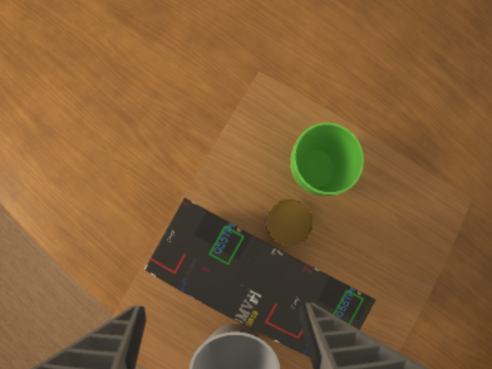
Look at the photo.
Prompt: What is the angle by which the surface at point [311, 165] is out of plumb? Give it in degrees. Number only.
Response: 90

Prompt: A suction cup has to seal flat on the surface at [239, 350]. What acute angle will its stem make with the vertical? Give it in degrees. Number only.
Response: 0

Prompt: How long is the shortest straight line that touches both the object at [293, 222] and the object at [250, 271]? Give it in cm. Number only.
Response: 1

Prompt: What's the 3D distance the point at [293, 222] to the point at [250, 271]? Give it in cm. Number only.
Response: 22

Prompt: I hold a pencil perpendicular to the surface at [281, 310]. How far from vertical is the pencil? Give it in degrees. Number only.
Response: 0

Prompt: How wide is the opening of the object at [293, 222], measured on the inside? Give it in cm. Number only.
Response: 5

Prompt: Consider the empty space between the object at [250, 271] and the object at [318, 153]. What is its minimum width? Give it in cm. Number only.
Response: 7

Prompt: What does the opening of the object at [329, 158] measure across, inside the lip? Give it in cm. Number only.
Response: 7

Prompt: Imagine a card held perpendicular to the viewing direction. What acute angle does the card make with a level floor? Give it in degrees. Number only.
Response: 7

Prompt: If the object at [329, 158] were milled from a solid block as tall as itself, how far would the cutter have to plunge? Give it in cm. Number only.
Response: 7

